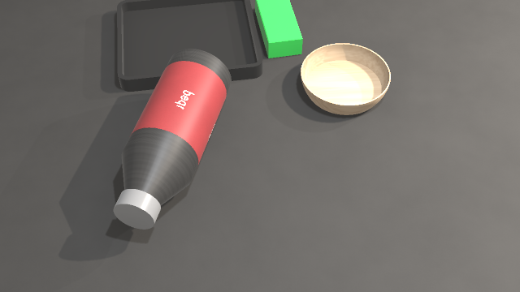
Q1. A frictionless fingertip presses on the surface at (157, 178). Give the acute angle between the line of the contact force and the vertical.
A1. 41°

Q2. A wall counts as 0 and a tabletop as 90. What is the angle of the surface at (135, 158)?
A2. 54°

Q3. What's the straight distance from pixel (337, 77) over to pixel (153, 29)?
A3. 7 in

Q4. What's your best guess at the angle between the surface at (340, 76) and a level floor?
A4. 0°

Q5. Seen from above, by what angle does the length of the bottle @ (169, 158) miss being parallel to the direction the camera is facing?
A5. 15°

